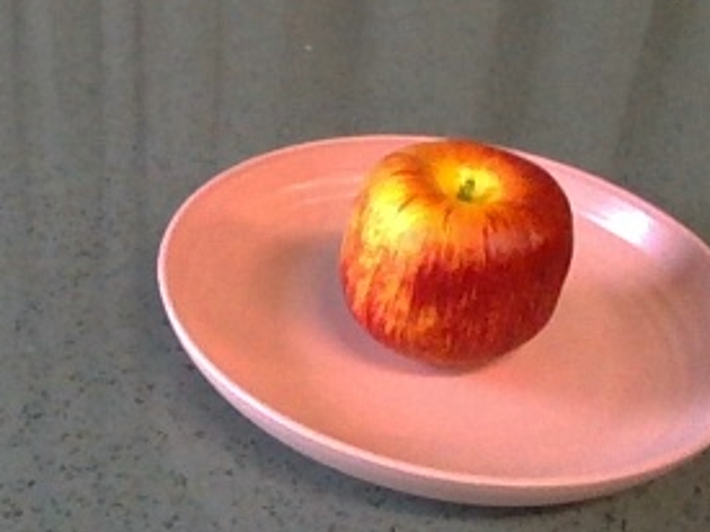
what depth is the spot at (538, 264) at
About 32.3 centimetres.
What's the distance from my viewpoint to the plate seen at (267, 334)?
Around 35.7 centimetres.
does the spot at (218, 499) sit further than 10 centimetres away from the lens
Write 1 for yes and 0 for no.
1
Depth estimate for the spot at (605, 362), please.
It's 36.4 centimetres away.
